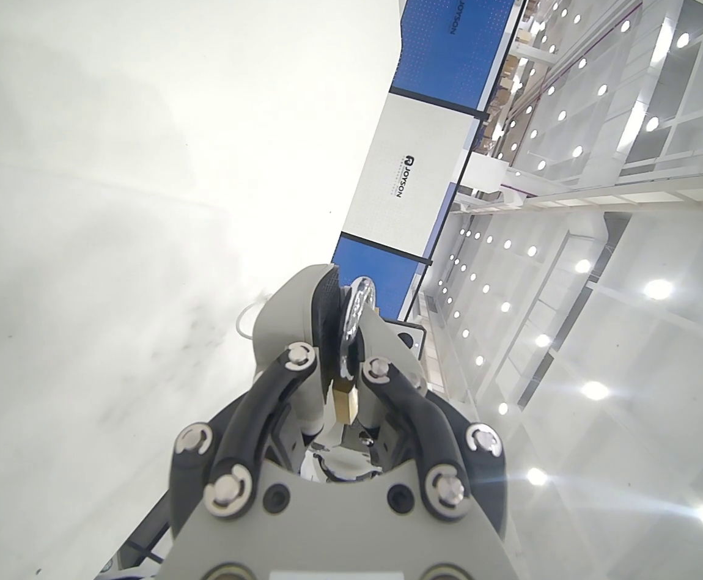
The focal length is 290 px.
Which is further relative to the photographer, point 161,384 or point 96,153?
point 161,384

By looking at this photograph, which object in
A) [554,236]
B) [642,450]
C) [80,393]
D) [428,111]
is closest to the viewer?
[80,393]

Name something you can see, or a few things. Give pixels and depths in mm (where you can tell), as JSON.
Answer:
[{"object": "table", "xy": [87, 218], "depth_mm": 107}, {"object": "lock", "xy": [345, 402]}, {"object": "silver shackle", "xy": [356, 316]}]

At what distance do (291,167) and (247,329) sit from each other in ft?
0.57

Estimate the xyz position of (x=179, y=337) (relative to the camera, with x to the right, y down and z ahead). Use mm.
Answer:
(-120, 33, 197)

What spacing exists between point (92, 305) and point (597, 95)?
11.27m

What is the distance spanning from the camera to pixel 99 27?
84 millimetres

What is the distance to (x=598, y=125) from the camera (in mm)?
7441

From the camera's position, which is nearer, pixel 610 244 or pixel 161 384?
pixel 161 384

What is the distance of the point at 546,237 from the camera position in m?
8.66

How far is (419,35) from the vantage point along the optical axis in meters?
2.50

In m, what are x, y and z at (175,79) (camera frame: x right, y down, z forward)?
(-0.076, -0.091, 0.121)

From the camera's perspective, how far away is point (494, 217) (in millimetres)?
10138

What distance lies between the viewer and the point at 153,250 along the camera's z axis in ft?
0.48

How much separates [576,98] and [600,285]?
551.6cm

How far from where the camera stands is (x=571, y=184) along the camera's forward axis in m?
7.89

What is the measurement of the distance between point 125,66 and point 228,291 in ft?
0.55

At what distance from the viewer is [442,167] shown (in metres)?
2.75
